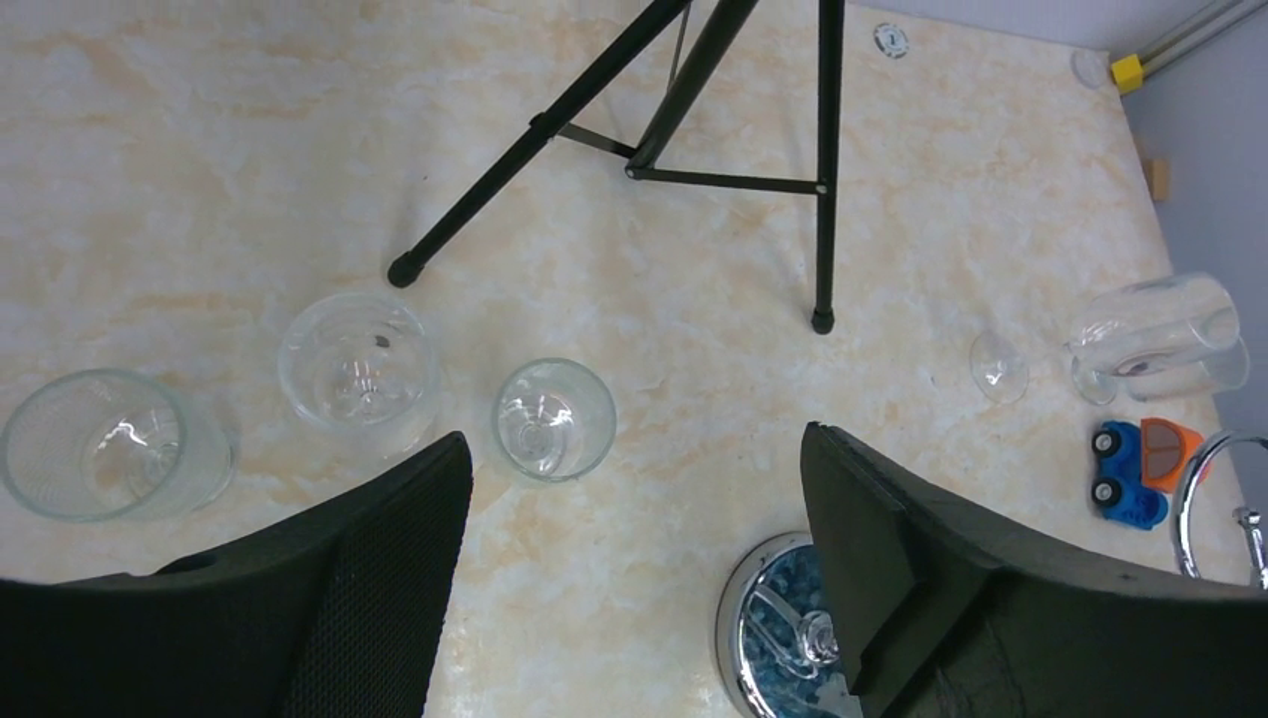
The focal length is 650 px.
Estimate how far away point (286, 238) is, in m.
0.43
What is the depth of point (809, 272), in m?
0.56
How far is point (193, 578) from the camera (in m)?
0.07
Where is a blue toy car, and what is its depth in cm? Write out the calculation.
Position in the image: (1129, 501)
Edge pixels: (1101, 425), (1139, 527)
Span in pixels = sqrt((1139 - 1101)^2 + (527 - 425)^2) = 109 px
Physical span: about 9.7 cm
Distance from the camera = focal length * physical span / span in pixels = 650 * 9.7 / 109 = 57.8 cm
